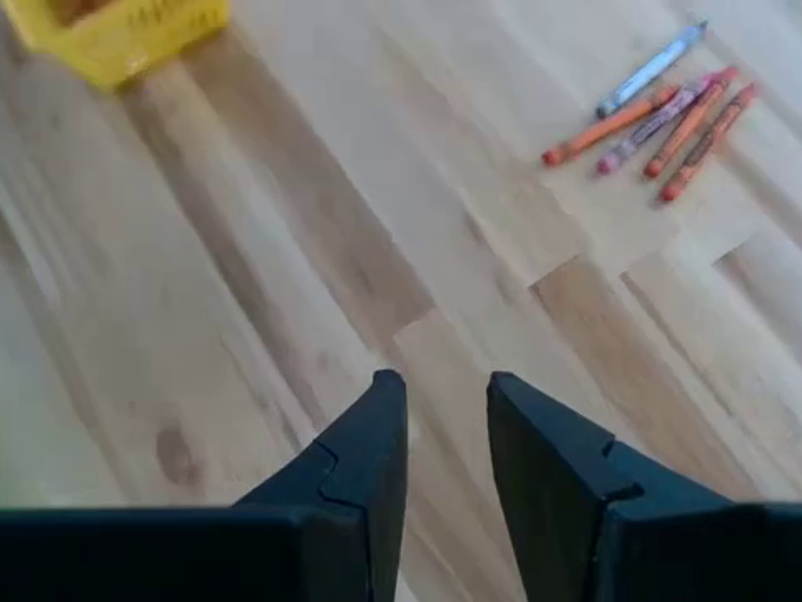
Holding the gripper still, which way must the reddish-orange crayon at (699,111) be shifted, right or left as the camera sees it, to end up at the gripper?
=> Left
If the reddish-orange crayon were pushed sideways toward the image's nearest edge, would it go left or right?
=> Right
